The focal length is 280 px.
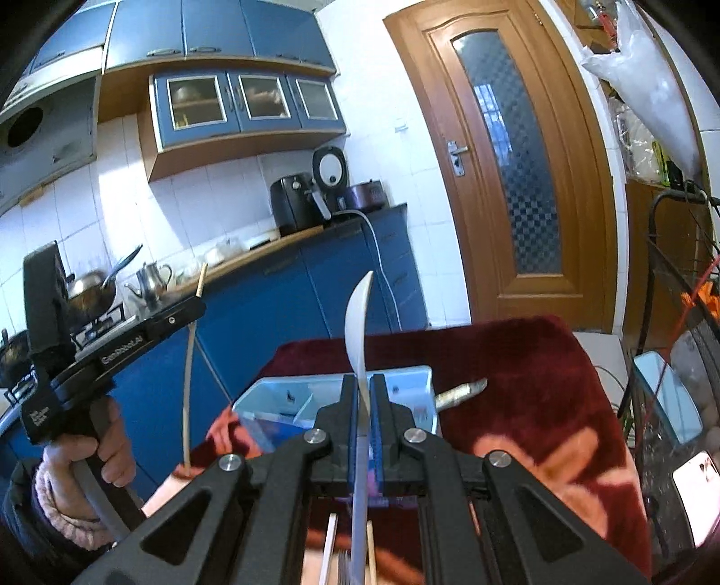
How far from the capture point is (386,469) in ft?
0.225

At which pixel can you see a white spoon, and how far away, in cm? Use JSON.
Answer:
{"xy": [358, 315], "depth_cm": 11.8}

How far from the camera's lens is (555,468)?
18.8 cm

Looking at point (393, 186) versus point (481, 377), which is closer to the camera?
point (481, 377)

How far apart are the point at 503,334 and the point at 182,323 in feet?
1.420

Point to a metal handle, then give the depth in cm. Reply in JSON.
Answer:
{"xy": [461, 392], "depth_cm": 32.0}

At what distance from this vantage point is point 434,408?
0.209 meters

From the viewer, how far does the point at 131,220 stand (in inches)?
32.79

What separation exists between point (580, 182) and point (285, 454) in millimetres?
1414

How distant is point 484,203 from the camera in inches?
46.32

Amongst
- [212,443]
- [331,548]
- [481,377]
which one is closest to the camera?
[331,548]

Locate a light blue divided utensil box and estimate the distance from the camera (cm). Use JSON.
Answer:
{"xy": [405, 383], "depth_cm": 22.9}

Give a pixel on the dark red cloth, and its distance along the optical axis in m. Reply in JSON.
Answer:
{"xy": [518, 383], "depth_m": 0.301}

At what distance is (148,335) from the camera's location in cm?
13.4

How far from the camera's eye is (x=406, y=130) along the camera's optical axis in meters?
1.223

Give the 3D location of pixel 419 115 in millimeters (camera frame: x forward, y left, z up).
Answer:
(1140, -302, 1016)

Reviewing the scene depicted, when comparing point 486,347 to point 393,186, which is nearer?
point 486,347

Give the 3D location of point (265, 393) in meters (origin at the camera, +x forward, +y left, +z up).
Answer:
(0.289, 0.107, -0.092)

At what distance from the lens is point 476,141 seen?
103.7 cm

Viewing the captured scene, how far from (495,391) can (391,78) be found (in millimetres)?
1571

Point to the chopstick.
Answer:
(187, 387)

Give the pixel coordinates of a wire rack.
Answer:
[646,283]

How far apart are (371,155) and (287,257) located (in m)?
0.932
